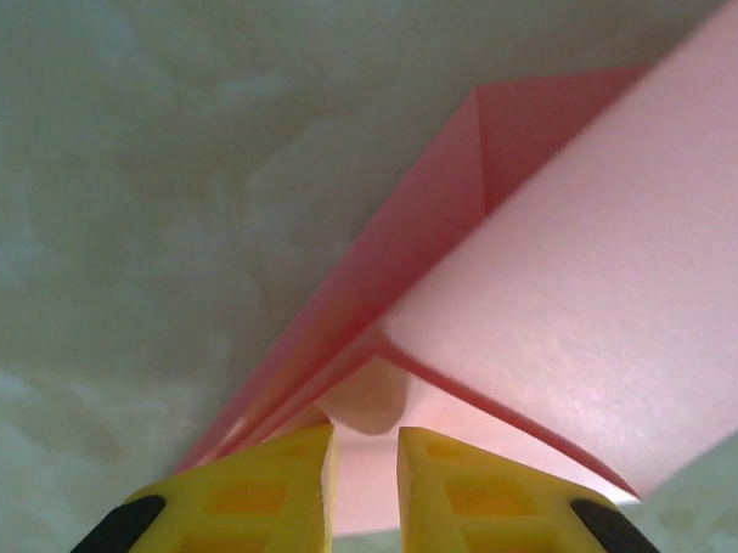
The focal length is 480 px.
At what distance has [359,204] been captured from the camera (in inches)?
3.94

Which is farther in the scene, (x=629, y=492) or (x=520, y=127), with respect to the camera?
(x=629, y=492)

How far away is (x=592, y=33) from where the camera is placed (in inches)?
3.72

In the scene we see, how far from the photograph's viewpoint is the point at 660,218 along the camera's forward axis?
97mm

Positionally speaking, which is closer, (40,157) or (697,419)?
(40,157)

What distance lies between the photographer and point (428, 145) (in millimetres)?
98

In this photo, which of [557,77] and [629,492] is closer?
[557,77]

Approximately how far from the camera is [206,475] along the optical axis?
70 millimetres

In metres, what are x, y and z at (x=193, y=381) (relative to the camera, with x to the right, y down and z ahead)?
(-0.040, 0.024, 0.108)

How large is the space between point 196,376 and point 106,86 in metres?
0.063

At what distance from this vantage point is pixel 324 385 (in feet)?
0.332

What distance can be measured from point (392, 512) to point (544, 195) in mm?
84

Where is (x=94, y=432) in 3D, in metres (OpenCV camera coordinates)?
(-0.064, 0.036, 0.109)

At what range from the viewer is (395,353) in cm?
10.1

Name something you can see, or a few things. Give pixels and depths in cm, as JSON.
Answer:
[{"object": "paper", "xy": [591, 283], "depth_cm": 10.0}]

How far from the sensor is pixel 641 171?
9.4 cm

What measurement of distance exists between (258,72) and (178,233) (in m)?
0.037
